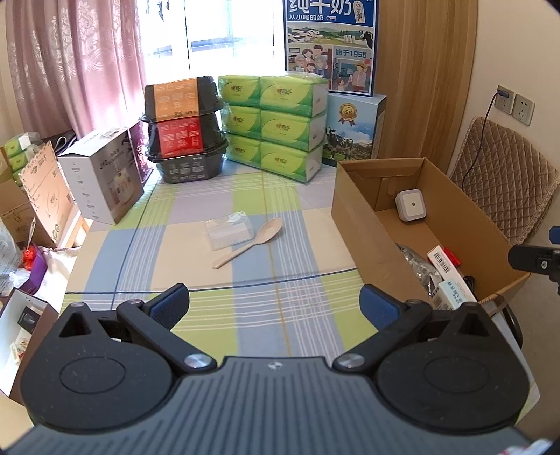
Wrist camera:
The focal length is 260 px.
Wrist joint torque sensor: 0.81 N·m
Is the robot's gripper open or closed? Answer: The gripper is open, with its two black fingers apart.
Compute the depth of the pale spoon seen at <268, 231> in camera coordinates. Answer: 522 millimetres
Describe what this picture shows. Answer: A black two-fingered gripper faces a table with a checked cloth, surrounded by cardboard boxes, stacked green packs, stacked dark baskets and a poster near a curtained window.
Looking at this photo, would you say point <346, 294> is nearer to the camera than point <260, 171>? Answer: Yes
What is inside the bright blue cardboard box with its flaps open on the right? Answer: The open cardboard box on the right is brown, not blue, and it holds a few items including a white rounded object.
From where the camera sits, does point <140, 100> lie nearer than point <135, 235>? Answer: No
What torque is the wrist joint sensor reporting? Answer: 0.81 N·m
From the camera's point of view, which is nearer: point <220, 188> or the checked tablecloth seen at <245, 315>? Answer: The checked tablecloth seen at <245, 315>
